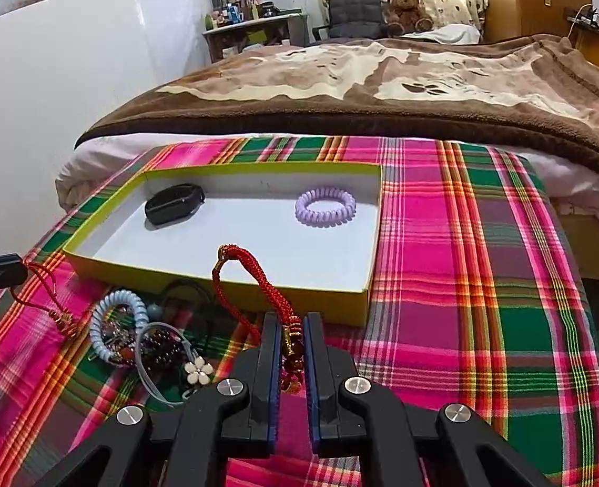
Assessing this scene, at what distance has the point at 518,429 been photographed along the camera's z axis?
4.82 inches

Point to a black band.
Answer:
[175, 204]

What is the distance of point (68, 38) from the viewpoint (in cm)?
107.9

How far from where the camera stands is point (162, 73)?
1.806 m

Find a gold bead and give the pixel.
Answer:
(291,341)

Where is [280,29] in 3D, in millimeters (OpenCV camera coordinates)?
(-141, -1695, 2159)

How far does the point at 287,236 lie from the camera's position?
26.9 cm

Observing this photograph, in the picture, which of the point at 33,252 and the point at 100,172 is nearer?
the point at 33,252

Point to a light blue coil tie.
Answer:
(117, 315)

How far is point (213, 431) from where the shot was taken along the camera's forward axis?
0.203 feet

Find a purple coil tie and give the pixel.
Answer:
[325, 207]

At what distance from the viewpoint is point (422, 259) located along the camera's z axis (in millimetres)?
228

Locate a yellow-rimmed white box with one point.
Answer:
(213, 280)

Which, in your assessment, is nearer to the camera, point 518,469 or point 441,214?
point 518,469

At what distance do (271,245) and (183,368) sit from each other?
0.123m

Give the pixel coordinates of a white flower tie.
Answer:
(199, 370)

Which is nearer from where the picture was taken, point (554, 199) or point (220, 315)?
point (220, 315)

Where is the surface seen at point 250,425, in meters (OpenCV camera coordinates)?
(-0.012, 0.044, 0.069)

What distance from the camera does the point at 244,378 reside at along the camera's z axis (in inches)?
3.33

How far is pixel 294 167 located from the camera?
305 mm

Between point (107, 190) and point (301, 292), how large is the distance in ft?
1.219

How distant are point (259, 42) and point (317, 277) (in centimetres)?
261.0

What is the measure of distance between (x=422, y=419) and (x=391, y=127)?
1.638 ft
